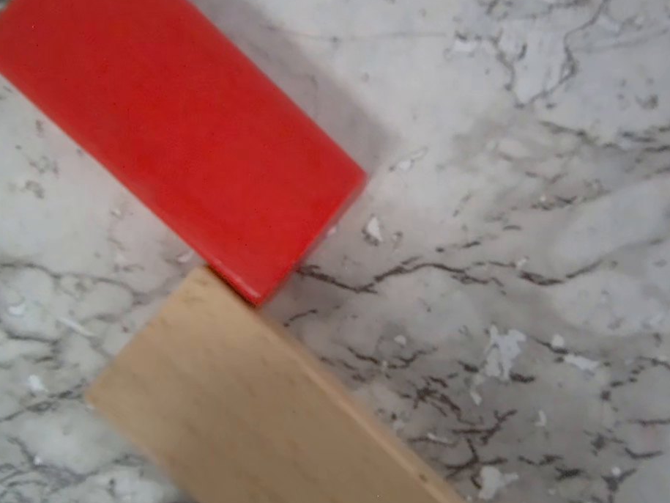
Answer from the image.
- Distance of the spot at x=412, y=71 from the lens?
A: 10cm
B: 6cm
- A: 10cm
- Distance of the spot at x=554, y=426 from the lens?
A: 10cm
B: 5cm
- A: 10cm
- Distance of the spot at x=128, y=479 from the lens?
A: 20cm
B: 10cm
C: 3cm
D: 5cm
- B: 10cm
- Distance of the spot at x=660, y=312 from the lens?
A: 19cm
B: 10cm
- B: 10cm
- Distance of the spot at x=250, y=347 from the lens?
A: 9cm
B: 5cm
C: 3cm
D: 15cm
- A: 9cm
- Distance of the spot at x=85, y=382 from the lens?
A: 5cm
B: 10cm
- B: 10cm
